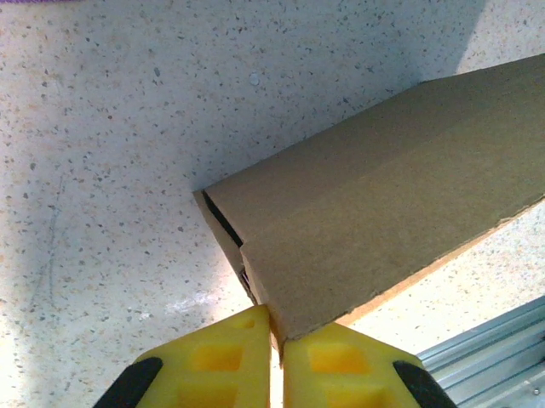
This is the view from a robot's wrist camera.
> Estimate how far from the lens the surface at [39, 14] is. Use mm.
186 mm
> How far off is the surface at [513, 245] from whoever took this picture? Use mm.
342 mm
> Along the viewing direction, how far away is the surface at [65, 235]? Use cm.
21 cm
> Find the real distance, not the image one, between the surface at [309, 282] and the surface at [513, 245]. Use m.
0.35 m
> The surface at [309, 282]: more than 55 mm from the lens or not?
Yes
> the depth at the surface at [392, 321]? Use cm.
31 cm
